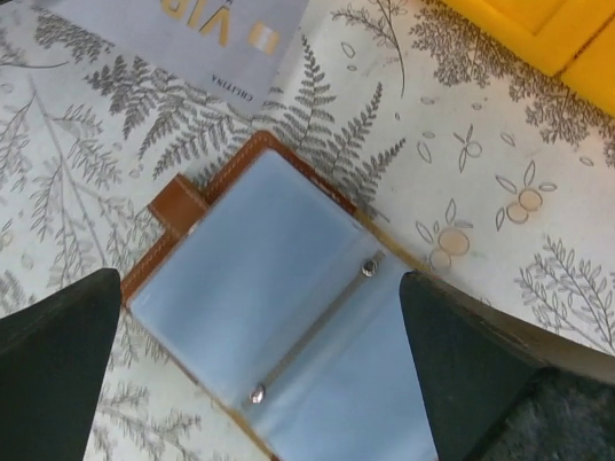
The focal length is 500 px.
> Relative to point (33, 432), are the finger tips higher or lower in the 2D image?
higher
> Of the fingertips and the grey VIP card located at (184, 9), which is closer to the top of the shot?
the grey VIP card located at (184, 9)
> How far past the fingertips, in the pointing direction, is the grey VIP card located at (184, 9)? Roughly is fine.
8 cm
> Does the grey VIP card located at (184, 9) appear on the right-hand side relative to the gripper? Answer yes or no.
no
